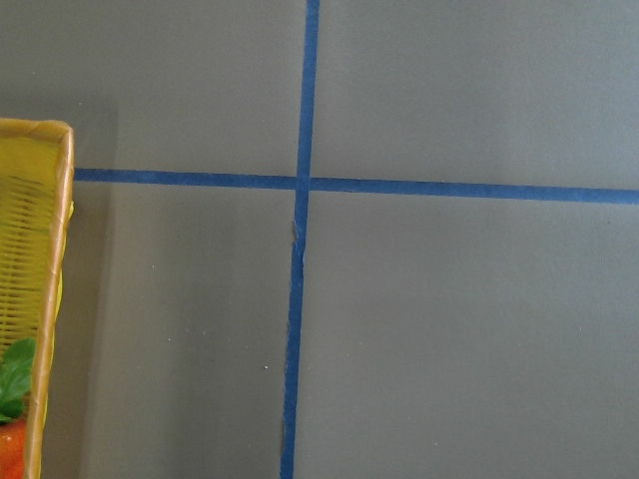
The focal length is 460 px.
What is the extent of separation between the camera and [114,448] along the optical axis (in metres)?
0.356

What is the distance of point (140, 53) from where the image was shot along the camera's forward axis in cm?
36.4

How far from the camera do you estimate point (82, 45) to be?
0.367m

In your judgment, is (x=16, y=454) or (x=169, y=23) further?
(x=169, y=23)

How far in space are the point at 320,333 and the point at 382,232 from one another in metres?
0.090

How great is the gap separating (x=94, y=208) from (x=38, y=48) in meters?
0.139

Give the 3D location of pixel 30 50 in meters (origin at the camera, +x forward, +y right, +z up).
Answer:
(0.370, -0.234, 0.151)

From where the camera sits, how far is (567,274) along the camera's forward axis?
339 mm

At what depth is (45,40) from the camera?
369 mm

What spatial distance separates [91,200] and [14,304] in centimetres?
10.0

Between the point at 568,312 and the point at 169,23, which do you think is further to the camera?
the point at 169,23

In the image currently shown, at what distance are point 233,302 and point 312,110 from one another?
16.0cm

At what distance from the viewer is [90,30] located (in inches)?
14.45

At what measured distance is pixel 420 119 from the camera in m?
0.349

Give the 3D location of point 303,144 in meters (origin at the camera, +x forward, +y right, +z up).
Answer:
(0.354, -0.014, 0.072)

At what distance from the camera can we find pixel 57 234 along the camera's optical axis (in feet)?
0.970

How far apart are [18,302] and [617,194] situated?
0.460 metres

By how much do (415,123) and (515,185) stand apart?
0.287ft

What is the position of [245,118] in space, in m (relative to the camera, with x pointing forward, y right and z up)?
(0.358, -0.059, 0.093)

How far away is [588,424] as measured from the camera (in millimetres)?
335
